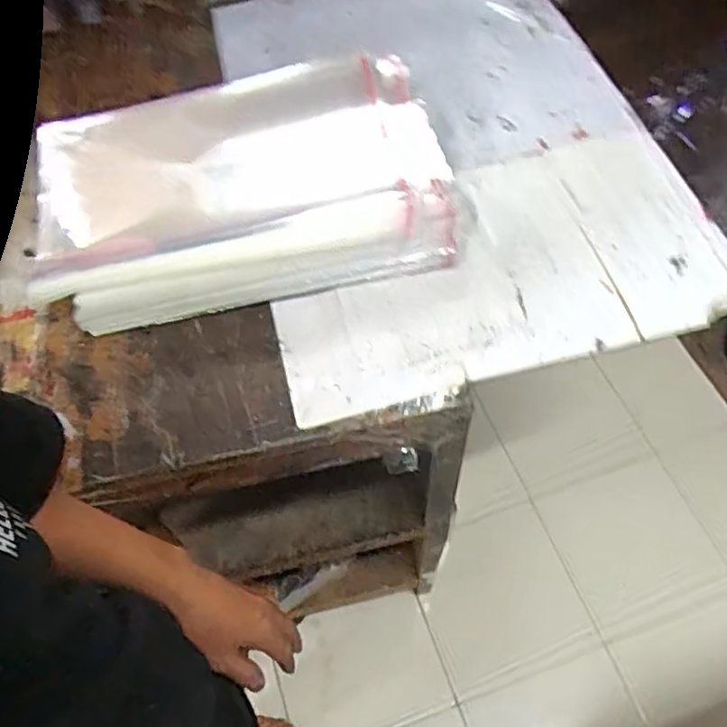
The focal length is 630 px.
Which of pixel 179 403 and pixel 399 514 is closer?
pixel 179 403

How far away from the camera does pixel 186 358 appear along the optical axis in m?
0.630

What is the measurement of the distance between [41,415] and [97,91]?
2.097 ft

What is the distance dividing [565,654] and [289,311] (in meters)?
0.957

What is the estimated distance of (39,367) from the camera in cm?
64.2

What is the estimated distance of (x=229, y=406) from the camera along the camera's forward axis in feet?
1.973

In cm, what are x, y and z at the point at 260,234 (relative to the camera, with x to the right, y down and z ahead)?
(-10.5, -13.1, 64.6)

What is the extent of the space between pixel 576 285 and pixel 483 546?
0.845 metres

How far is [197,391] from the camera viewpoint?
2.003 feet

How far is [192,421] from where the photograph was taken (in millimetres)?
589

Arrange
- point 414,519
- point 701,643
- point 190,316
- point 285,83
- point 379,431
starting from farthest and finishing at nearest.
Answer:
point 701,643
point 414,519
point 285,83
point 190,316
point 379,431

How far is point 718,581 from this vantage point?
4.113 feet

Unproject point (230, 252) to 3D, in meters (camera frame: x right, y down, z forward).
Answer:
(-0.134, -0.112, 0.638)

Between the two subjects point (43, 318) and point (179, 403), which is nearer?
point (179, 403)

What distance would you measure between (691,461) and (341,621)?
0.812m

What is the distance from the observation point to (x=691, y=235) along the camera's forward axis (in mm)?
661

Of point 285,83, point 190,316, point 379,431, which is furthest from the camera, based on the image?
point 285,83

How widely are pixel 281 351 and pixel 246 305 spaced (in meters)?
0.063

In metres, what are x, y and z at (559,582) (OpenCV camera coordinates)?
(0.400, 0.446, 1.292)

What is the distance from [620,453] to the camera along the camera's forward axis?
1370 mm

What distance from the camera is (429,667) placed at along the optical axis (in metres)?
1.232

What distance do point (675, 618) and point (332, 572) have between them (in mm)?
664

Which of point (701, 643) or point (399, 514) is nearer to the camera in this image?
point (399, 514)
